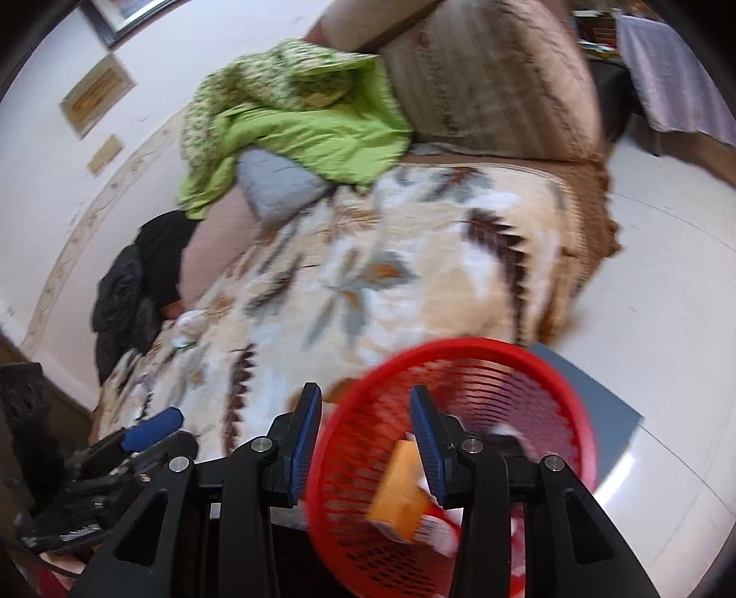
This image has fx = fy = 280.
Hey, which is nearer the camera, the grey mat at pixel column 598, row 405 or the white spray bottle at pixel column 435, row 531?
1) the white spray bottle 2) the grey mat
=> 1
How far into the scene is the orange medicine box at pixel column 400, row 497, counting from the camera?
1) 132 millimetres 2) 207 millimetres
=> 2
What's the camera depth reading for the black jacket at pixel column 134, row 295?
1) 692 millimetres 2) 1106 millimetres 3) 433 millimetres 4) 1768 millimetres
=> 1
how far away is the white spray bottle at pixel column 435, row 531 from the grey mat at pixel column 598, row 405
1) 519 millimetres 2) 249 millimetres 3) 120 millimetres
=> 2
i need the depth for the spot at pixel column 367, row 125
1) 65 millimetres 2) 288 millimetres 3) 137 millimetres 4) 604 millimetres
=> 4
